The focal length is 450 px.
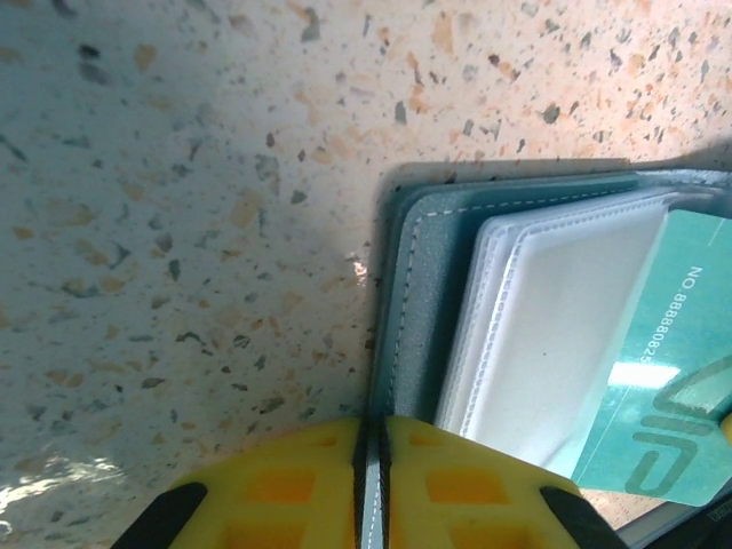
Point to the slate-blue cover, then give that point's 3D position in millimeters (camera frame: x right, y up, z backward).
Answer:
(412,297), at (8, -4, -78)

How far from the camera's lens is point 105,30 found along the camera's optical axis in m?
0.04

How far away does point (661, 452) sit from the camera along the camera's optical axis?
0.414 feet

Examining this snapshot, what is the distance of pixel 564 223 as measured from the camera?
0.253ft

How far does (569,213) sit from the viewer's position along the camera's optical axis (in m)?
0.08

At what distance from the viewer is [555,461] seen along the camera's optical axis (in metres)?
0.12

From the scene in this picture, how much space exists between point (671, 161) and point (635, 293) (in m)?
0.03

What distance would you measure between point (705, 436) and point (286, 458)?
0.406ft

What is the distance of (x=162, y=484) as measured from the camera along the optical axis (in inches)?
2.94

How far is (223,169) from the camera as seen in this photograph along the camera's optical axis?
5.6 centimetres

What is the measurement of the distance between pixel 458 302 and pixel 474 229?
1.4cm

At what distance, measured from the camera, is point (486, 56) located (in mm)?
66

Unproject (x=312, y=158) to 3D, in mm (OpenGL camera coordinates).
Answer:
(-7, 16, -61)

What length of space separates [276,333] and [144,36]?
0.04m

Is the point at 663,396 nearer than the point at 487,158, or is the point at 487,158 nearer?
the point at 487,158

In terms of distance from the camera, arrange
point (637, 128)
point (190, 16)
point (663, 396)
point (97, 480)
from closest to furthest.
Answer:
point (190, 16) → point (97, 480) → point (637, 128) → point (663, 396)

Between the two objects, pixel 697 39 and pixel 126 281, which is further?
pixel 697 39

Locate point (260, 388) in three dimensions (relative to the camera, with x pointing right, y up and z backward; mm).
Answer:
(-18, -19, -75)
